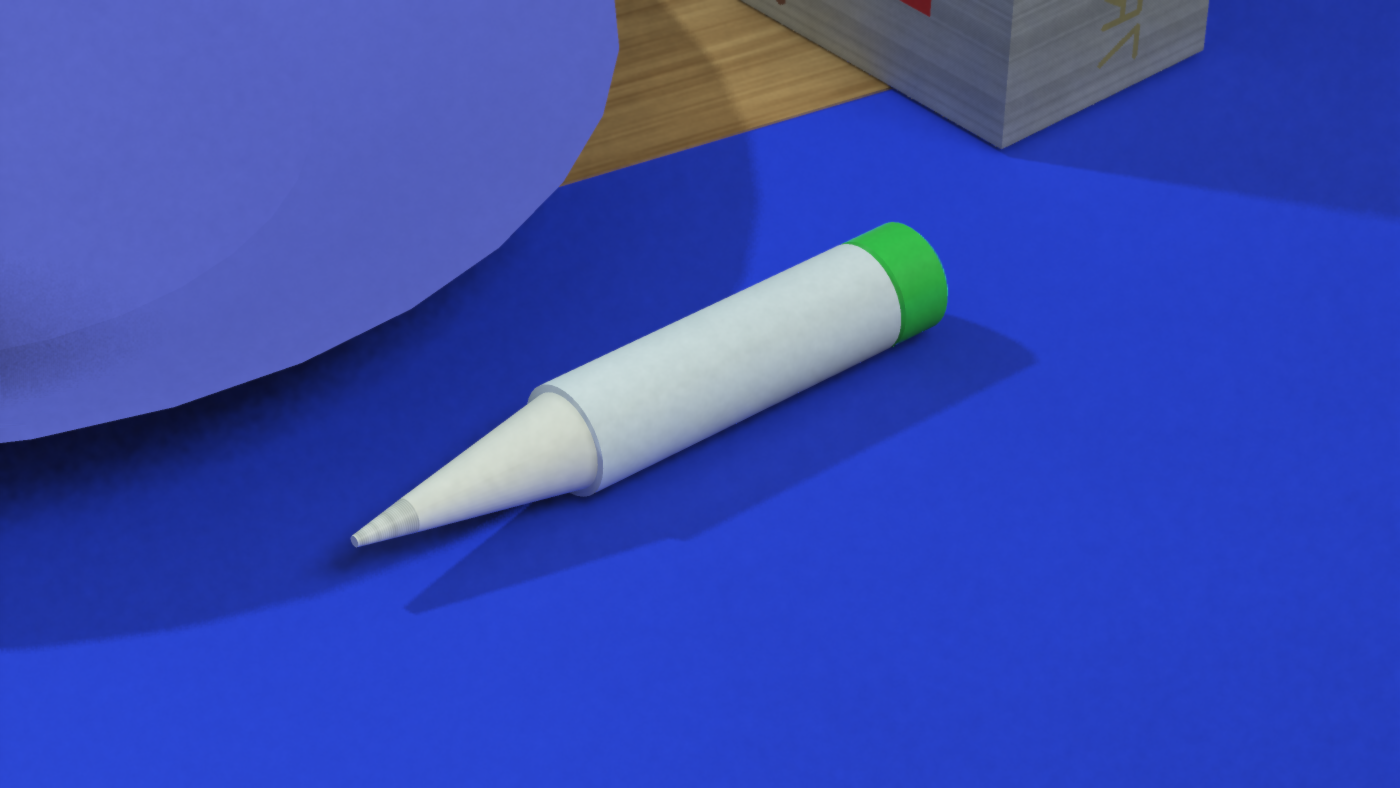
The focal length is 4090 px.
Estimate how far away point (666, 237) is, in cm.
65.3
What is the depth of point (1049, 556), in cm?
58.8
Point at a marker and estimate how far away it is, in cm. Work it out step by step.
Location: (687, 381)
Edges: (620, 348), (671, 454)
Apparent size = √((671 - 620)² + (454 - 348)²) = 118 px
Actual size ≈ 1.7 cm
Distance = focal length · actual size / apparent size = 4090 · 1.7 / 118 = 58.9 cm
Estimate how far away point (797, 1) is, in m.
0.70
